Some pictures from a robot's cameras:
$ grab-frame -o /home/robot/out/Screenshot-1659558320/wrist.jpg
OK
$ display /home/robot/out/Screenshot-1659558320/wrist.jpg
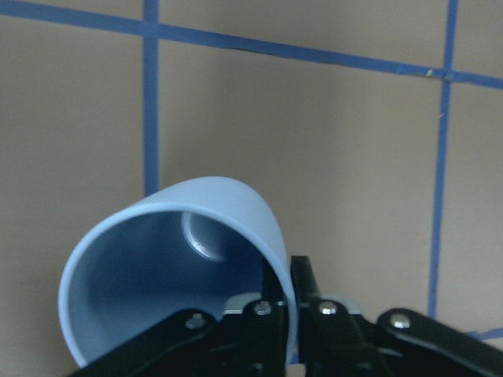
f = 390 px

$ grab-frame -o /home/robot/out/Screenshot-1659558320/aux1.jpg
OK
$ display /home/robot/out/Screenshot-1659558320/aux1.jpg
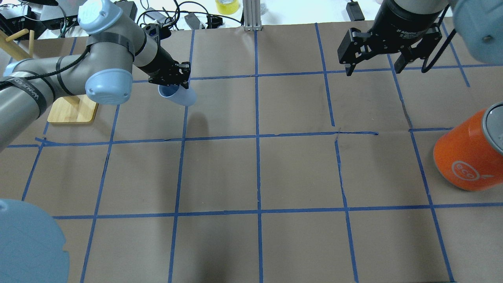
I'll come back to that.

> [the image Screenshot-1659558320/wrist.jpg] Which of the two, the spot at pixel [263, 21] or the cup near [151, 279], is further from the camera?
spot at pixel [263, 21]
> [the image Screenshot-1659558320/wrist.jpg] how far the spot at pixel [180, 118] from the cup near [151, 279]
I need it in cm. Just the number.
11.9
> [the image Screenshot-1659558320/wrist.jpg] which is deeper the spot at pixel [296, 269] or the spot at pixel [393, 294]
spot at pixel [393, 294]
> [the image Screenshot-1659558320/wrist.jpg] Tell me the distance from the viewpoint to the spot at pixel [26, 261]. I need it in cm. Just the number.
23.7
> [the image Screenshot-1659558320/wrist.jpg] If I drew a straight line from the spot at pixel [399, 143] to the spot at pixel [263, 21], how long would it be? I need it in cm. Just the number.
16.0
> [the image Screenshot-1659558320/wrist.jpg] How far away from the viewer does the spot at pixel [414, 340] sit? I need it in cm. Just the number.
10.1
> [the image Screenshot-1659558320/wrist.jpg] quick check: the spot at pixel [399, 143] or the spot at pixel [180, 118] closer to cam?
spot at pixel [180, 118]
